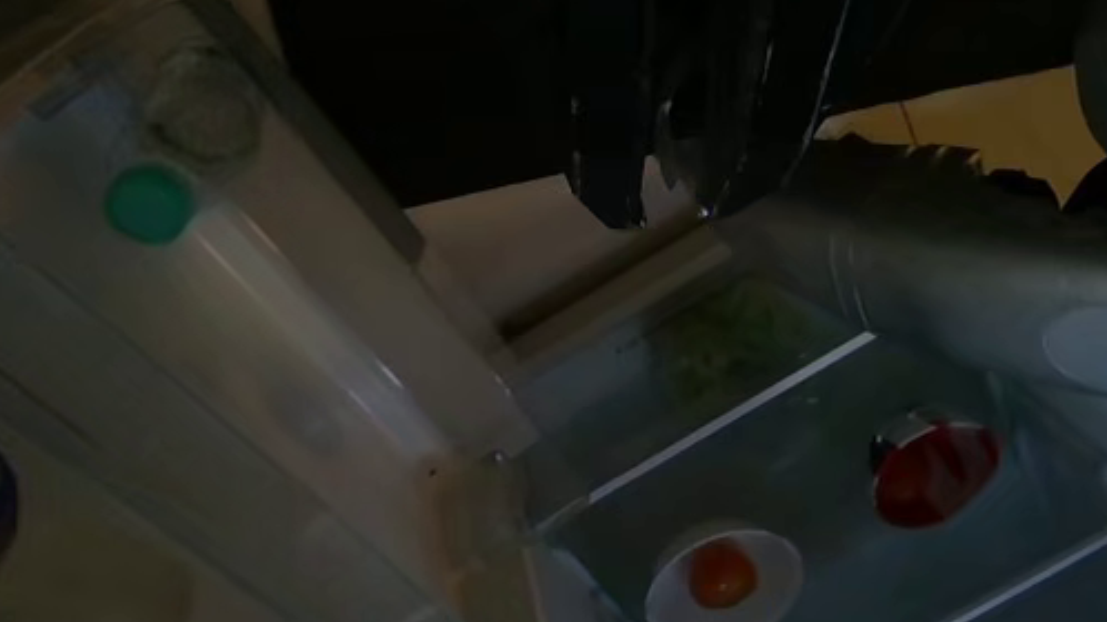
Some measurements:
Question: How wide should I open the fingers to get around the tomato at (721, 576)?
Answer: approximately 6.2 cm

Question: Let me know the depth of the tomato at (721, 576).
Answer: approximately 77.4 cm

